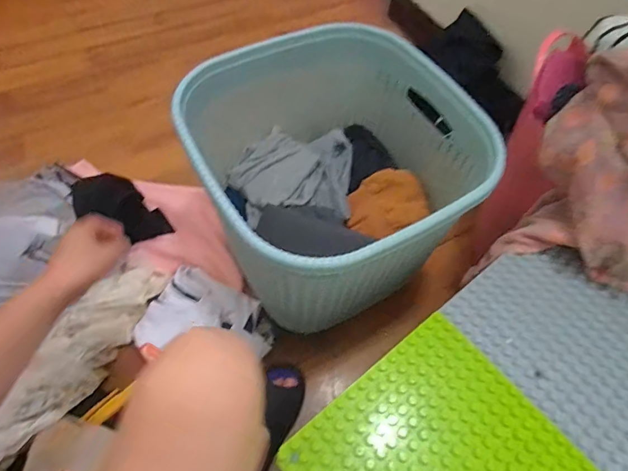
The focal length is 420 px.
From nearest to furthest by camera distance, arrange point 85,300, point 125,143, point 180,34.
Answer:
1. point 85,300
2. point 125,143
3. point 180,34

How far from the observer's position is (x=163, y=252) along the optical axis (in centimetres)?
85.6

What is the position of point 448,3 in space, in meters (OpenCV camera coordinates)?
(0.351, -0.605, 1.091)

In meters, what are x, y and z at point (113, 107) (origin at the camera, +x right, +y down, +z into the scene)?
(-0.514, -0.329, 1.091)

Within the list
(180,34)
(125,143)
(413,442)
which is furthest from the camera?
(180,34)

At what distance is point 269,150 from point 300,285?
0.890ft

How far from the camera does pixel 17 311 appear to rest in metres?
0.384

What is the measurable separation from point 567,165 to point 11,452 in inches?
34.81

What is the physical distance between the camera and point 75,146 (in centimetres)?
102.7

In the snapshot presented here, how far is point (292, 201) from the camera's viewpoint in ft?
2.532

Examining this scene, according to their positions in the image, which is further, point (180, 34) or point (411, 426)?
point (180, 34)

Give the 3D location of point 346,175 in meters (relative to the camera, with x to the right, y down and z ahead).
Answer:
(0.059, -0.110, 0.774)

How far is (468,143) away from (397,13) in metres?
0.852

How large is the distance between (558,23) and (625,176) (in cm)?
60.4

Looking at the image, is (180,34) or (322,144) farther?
(180,34)

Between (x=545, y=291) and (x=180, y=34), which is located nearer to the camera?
(x=545, y=291)

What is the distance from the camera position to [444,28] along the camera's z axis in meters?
1.124

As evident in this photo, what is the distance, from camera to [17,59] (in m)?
1.178

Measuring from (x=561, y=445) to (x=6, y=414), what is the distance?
0.747 meters

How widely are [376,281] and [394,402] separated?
35.7 cm

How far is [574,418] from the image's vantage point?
46.4 centimetres

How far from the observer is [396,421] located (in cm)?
45.8

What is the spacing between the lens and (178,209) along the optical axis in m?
0.950
